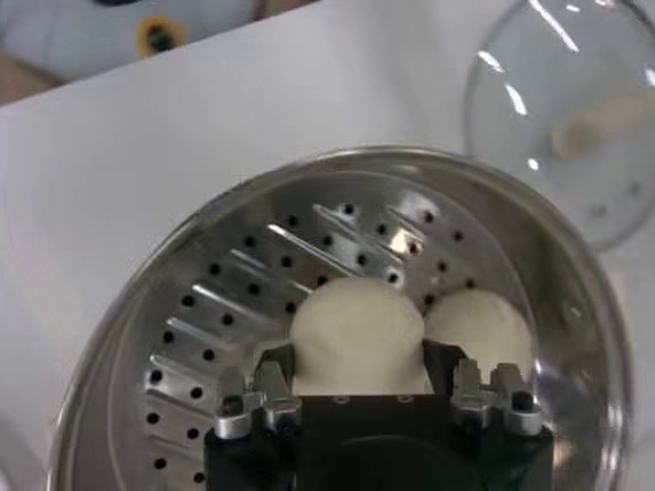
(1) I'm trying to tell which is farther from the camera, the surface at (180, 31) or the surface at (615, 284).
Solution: The surface at (180, 31).
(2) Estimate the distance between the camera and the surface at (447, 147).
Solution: 0.448 meters.
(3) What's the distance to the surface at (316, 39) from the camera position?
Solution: 0.414 meters.
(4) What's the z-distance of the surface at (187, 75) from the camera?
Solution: 0.387 meters.
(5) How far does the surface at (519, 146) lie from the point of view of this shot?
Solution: 0.464 meters.
